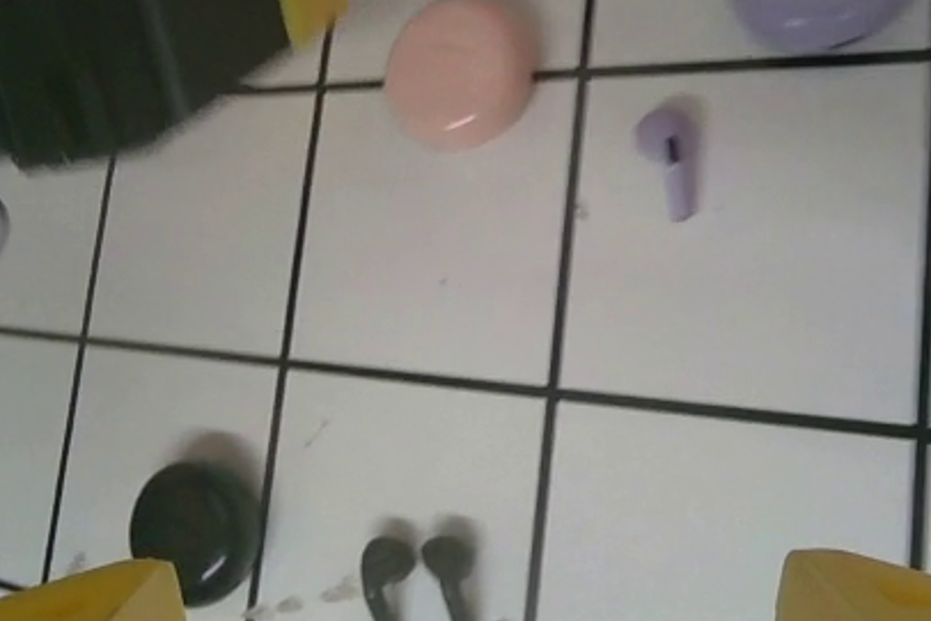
Hooking the lilac earbud at (666,134) and towing it rightward across the picture would take it which way, toward the centre or away from the centre? away from the centre
In a sideways sweep starting at the far left edge of the camera view, does the gripper line up with the lilac earbud at (666,134) before or after its current spot? after
